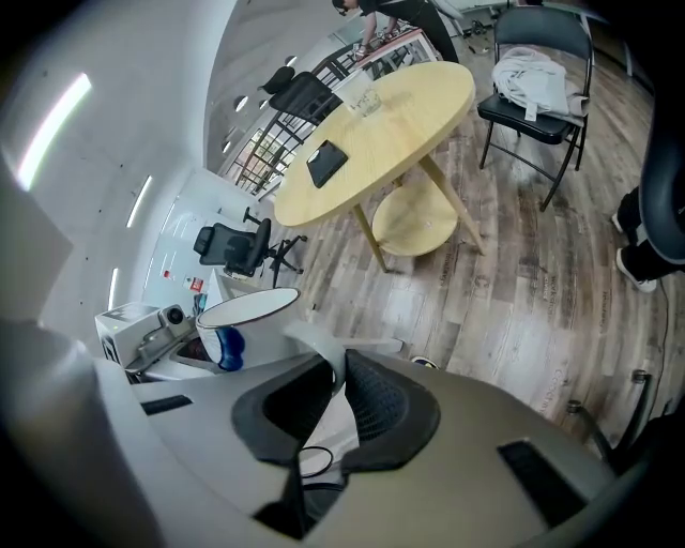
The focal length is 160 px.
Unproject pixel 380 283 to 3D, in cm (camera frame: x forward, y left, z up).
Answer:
(96.7, -25.0, -6.8)

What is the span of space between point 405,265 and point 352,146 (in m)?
0.75

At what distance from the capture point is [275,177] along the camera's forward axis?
389.0cm

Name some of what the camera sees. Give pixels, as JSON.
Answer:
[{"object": "curved white band", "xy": [306, 340]}]

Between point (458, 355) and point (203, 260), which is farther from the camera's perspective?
point (203, 260)

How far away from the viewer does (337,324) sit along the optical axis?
1096 millimetres

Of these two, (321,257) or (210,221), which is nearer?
(321,257)

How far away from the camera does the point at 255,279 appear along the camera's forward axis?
2447 mm

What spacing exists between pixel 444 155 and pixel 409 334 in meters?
1.20

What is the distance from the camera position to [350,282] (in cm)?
114.0

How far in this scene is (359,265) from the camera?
1127 millimetres

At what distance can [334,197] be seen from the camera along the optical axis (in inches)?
8.96

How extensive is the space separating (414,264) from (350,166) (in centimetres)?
74.5

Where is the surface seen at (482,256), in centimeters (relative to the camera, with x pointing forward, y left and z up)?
(61.8, -67.4, 7.4)

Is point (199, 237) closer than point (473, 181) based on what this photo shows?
No

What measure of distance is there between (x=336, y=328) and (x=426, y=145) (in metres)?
1.10

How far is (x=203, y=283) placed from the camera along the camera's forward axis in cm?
65.9

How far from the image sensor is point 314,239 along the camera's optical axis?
5.377 ft
